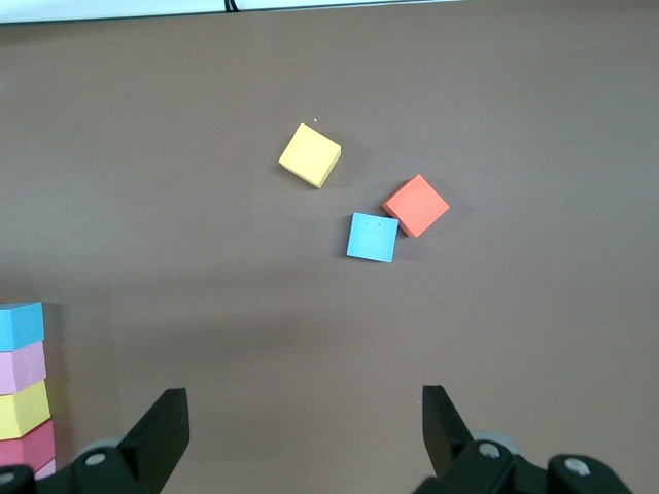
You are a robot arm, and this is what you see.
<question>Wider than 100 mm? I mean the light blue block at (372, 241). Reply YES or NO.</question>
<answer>NO</answer>
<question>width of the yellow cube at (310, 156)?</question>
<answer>About 65 mm</answer>
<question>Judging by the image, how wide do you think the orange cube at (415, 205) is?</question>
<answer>About 61 mm</answer>
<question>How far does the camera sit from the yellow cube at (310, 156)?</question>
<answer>About 527 mm</answer>
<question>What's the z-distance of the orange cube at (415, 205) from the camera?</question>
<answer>About 529 mm</answer>
